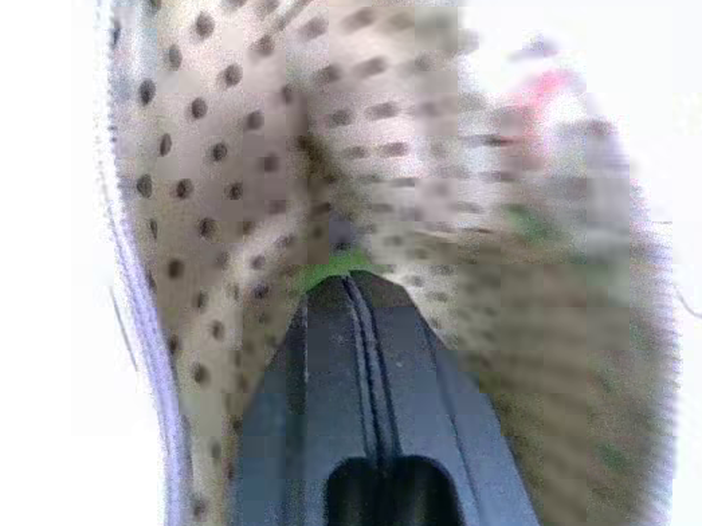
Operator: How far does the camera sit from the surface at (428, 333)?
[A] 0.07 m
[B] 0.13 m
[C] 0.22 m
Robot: [A]
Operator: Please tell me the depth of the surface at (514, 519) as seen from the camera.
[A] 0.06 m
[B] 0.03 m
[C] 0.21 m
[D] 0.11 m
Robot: [A]
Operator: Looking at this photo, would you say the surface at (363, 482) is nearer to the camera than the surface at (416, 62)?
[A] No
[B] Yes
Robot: [B]
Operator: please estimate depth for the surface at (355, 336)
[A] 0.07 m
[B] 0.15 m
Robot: [A]
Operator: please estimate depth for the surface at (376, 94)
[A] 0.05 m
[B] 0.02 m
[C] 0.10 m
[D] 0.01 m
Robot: [C]
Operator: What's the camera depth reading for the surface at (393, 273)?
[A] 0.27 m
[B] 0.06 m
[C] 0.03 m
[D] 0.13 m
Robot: [D]
